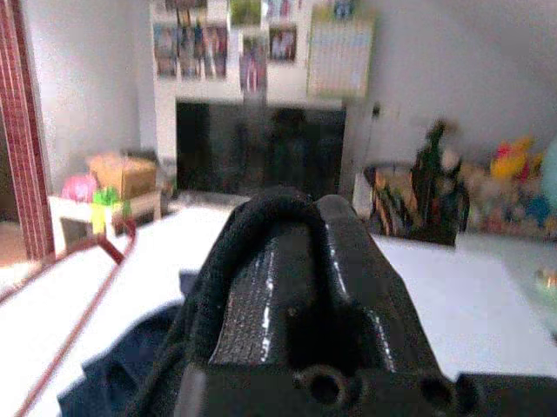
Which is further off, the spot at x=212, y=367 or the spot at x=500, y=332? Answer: The spot at x=500, y=332
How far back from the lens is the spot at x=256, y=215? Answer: 6.9cm
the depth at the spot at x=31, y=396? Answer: 32.6cm
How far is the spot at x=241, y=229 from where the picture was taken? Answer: 6.8cm
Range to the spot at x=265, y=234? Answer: 7.0cm
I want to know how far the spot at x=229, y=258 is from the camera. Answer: 6.7cm
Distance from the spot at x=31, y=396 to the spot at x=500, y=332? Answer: 55.3cm
